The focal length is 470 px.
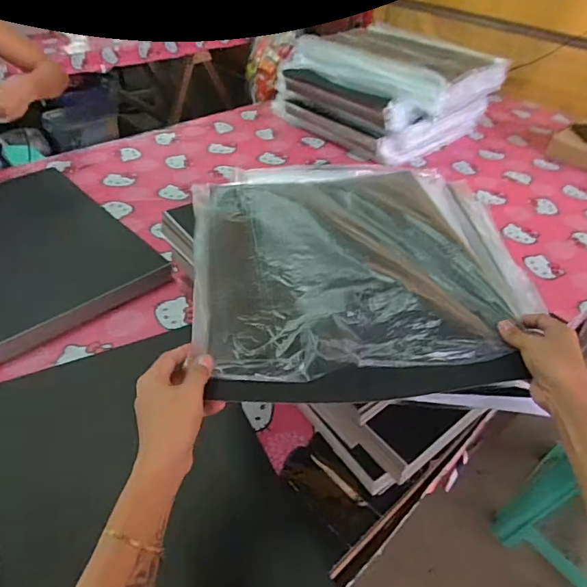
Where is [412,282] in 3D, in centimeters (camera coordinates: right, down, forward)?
(15.0, -1.4, 59.3)

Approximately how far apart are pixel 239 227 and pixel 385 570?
3.896ft

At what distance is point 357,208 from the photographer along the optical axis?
0.812m

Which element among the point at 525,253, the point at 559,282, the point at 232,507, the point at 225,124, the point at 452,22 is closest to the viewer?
the point at 232,507

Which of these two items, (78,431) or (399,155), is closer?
(78,431)

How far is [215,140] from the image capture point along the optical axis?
58.48 inches

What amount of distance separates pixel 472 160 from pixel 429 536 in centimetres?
117.6

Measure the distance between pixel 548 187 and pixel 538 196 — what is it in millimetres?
57

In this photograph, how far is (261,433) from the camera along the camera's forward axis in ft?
2.313

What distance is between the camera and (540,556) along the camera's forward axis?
141.0 centimetres

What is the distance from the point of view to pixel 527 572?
1.426 m

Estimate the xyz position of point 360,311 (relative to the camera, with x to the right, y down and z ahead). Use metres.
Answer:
(0.083, 0.022, 0.581)

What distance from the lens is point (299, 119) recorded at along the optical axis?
151.4cm

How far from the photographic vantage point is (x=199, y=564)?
1.820ft

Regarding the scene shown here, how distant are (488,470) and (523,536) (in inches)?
12.28

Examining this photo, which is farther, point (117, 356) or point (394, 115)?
point (394, 115)

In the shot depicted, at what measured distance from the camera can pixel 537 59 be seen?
196.3 cm

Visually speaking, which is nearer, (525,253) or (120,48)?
(525,253)

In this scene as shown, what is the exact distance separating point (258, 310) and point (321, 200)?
30.9cm

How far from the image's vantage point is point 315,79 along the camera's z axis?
4.651 feet

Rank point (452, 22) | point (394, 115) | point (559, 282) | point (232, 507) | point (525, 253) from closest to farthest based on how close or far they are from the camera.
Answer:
point (232, 507) < point (559, 282) < point (525, 253) < point (394, 115) < point (452, 22)

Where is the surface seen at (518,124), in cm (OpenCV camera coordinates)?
(81.5, -61.2, 170.6)

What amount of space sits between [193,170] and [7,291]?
2.073 ft
